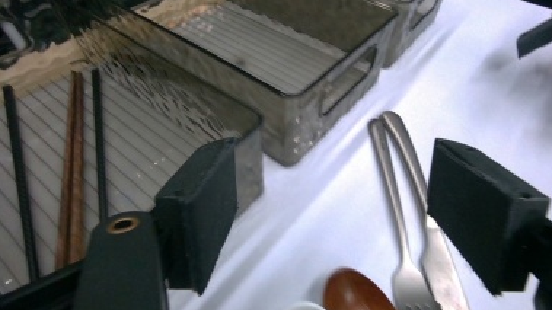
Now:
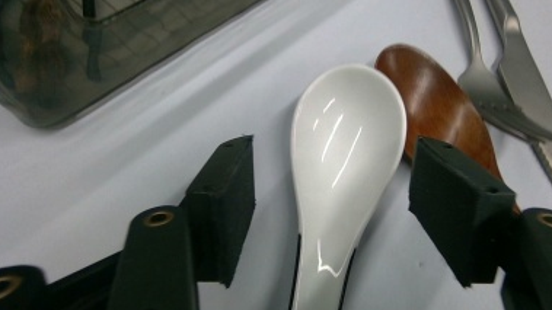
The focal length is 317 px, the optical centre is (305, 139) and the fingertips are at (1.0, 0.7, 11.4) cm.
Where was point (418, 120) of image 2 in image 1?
out of view
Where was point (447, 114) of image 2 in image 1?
out of view
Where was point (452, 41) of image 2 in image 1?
[387, 237]
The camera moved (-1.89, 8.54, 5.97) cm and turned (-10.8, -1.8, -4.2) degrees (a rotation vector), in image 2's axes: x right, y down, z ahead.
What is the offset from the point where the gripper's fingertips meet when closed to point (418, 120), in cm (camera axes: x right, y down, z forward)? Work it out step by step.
Match in image 1: out of view, so can't triangulate
Estimated depth ~ 11.5 cm
Right of the camera = (x - centre x) * depth / focal length = (418 - 305) * 11.5 / 317 = 4.1 cm
Down from the camera = (y - centre y) * depth / focal length = (120 - 139) * 11.5 / 317 = -0.7 cm
Offset = (right, down, depth) - fingertips = (4.1, -0.7, 11.5) - (1.0, 0.7, 11.4) = (3.1, -1.4, 0.1) cm
Would closing now pinch that exact spot? maybe
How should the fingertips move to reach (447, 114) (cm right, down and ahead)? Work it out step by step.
Match in image 1: out of view, so can't triangulate
Estimated depth ~ 12.2 cm
Right of the camera = (x - centre x) * depth / focal length = (447 - 305) * 12.2 / 317 = 5.5 cm
Down from the camera = (y - centre y) * depth / focal length = (114 - 139) * 12.2 / 317 = -1.0 cm
Offset = (right, down, depth) - fingertips = (5.5, -1.0, 12.2) - (1.0, 0.7, 11.4) = (4.5, -1.7, 0.8) cm
Would closing now pinch that exact spot? maybe
